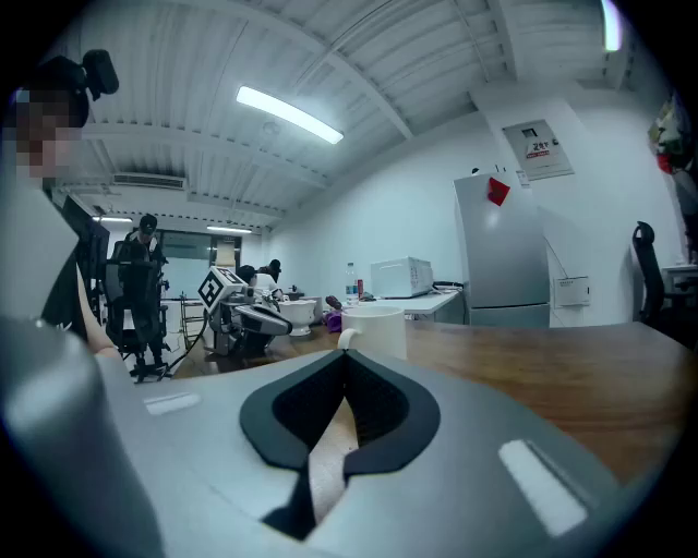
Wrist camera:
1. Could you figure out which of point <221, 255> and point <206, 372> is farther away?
point <221, 255>
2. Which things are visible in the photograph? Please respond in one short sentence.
The view includes a white cup, a wooden table, a refrigerator, a microwave-like white box, a bottle, a white bowl, office chairs, a wall poster and several people.
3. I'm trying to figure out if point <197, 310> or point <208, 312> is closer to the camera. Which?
point <208, 312>
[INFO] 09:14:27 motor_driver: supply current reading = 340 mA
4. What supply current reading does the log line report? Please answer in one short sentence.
The log line reports a supply current reading of 340 mA.
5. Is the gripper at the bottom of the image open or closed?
The gripper appears to be closed, as its dark jaws meet at their far ends.
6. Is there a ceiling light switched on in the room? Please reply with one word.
Yes
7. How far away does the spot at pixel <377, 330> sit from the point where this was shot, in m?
0.162
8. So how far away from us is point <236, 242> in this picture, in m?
4.076
